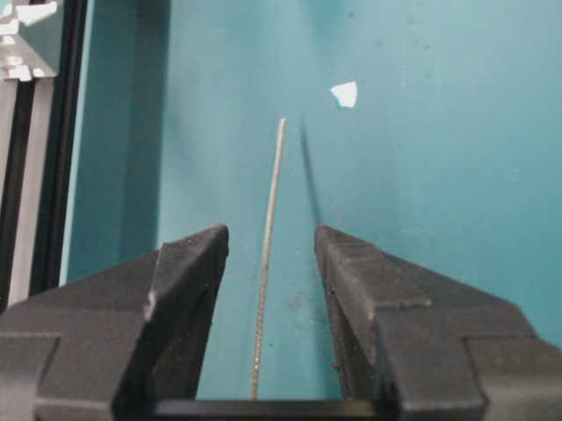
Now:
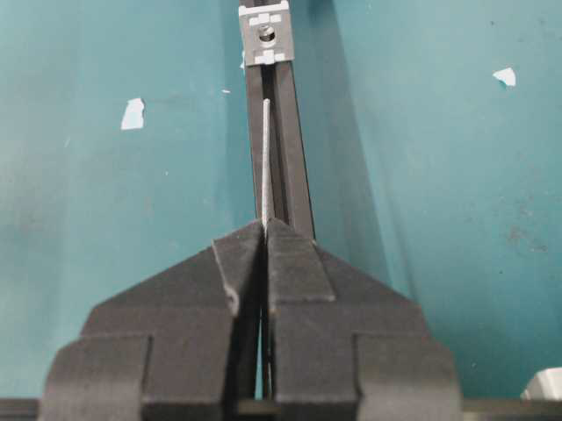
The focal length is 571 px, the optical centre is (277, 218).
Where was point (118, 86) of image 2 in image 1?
out of view
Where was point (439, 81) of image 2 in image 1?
[268, 91]
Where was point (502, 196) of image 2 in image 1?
[298, 252]
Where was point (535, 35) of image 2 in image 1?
[396, 39]
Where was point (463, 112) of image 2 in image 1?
[284, 137]
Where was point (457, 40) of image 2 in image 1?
[303, 36]
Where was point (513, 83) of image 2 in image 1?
[351, 104]
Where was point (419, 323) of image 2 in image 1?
on the gripper
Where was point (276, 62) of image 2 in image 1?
[35, 78]
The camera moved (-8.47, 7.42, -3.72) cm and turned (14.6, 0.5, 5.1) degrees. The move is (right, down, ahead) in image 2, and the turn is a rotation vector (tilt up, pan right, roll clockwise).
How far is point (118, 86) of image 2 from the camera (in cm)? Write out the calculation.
Same point in image 1: out of view, so can't triangulate
Depth by eye ≈ 28.8 cm
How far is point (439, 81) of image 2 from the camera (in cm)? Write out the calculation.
Same point in image 1: (268, 91)
Lens distortion: small
Without the rotation = (268, 91) rotated by (-14.6, -0.5, -5.1) degrees = (259, 240)
Disparity in x = 259 − 439 = -180 px
Pixels from centre = 259 − 277 = -18 px
Depth = (focal length × move right − pixels from centre × move ahead) / disparity = (571 × (-8.47) − (-18) × (-3.72)) / (-180) = (-4836.37 − 66.96) / (-180) = -4903.33 / (-180) = 27.2 cm
